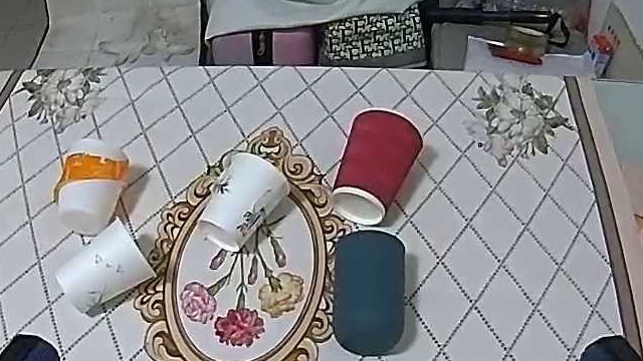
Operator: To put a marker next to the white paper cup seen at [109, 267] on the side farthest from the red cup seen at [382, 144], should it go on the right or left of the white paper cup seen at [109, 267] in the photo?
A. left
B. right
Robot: A
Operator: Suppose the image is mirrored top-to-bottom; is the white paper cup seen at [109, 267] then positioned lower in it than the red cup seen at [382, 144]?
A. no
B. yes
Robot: A
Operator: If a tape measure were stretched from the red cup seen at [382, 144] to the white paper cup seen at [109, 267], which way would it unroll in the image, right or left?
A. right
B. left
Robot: B
